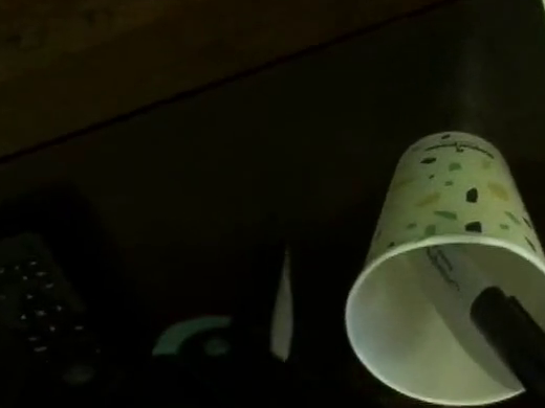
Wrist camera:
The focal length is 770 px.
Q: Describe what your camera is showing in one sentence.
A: In a dimly lit scene, a pale cup with a speckled pattern lies on its side on a dark surface with a dark-capped marker or pen at its mouth, and a dark object with small pale buttons, like a remote, sits at the left edge.
Q: Pick the nearer of the marker near 515,333 and the dark remote near 33,295.
A: The marker is closer to the camera.
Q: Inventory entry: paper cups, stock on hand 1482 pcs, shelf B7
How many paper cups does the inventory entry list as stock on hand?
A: 1482 pcs
Q: Please tell me the depth of the point at 297,163 as seen from the camera. Use mm.
A: Approximately 400 millimetres.
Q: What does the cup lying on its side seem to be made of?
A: It seems to be made of paper.
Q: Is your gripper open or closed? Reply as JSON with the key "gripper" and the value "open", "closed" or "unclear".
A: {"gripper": "unclear"}
